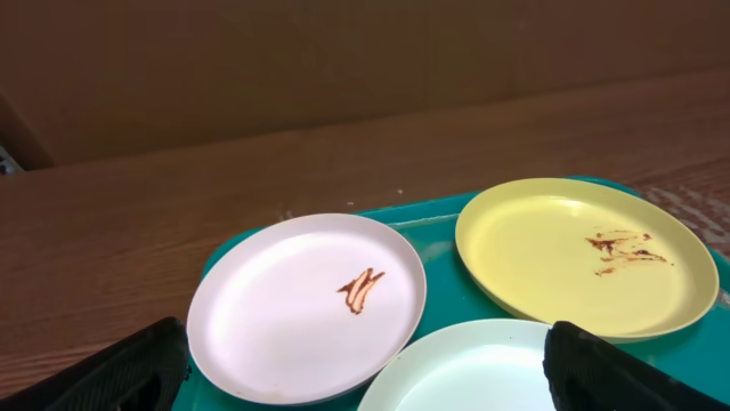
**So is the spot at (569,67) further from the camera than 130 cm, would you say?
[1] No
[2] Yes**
1

